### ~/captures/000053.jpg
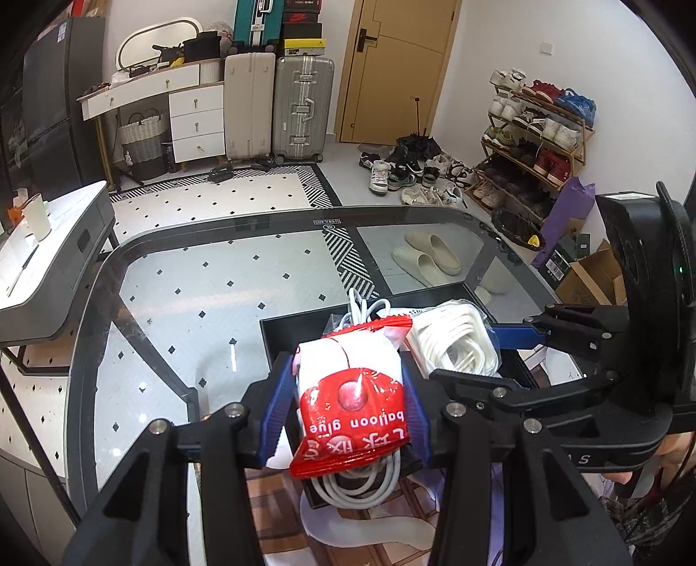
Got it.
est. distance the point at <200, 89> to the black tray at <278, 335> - 164.5 centimetres
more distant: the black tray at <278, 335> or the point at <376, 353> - the black tray at <278, 335>
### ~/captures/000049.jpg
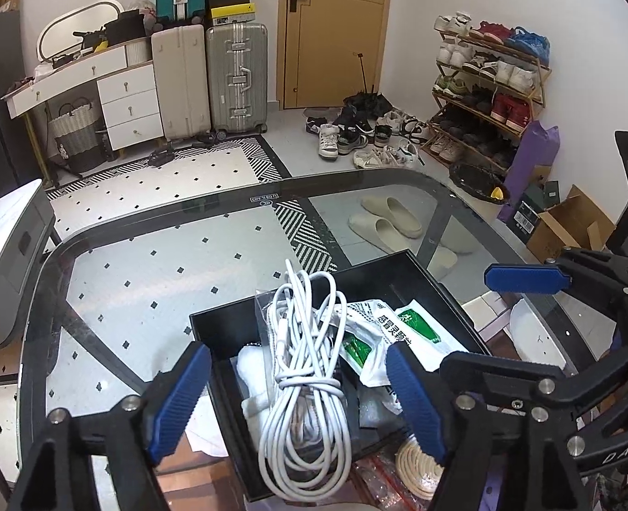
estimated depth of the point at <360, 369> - 17.7 centimetres
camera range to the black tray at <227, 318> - 17.8 centimetres
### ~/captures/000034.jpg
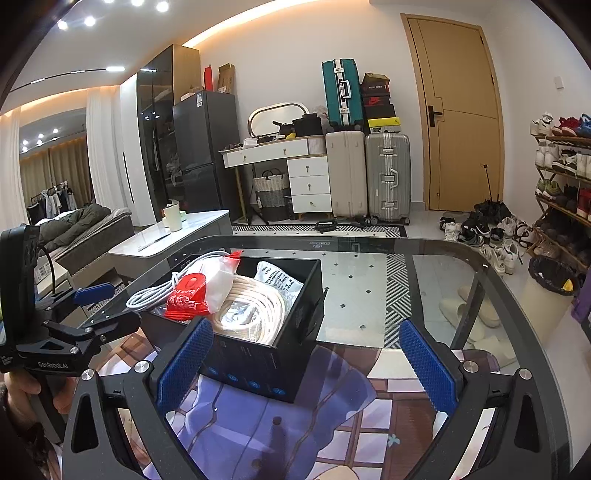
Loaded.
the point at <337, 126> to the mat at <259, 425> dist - 183.4 centimetres
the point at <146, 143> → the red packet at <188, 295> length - 311.6 centimetres
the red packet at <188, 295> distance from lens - 14.6 centimetres
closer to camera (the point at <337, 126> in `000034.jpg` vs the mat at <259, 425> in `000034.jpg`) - the mat at <259, 425> in `000034.jpg`
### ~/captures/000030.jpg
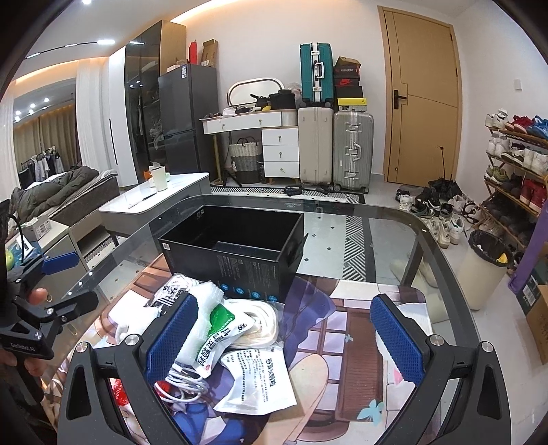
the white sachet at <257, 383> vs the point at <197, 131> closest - the white sachet at <257, 383>
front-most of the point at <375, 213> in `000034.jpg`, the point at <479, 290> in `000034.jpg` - the point at <479, 290> in `000034.jpg`
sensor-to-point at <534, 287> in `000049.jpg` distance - 13.7 centimetres
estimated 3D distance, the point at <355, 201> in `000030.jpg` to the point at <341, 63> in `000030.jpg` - 129.5 centimetres
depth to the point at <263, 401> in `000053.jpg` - 8.2 centimetres
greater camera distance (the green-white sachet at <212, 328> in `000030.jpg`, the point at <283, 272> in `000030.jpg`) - the point at <283, 272> in `000030.jpg`
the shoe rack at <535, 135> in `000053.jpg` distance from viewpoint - 99.6 centimetres
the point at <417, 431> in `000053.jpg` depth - 7.7 centimetres
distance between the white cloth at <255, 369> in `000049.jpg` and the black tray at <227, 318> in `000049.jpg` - 4.3 centimetres
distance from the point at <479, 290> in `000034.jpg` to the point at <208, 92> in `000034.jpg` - 243.1 centimetres
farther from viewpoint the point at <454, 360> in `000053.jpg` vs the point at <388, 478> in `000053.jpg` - the point at <454, 360> in `000053.jpg`
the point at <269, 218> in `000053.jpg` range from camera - 38.2 centimetres
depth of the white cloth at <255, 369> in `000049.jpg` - 18.6 centimetres
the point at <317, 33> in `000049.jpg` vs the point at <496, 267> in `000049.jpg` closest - the point at <496, 267> in `000049.jpg`
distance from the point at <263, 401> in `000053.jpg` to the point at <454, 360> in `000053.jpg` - 11.8 centimetres
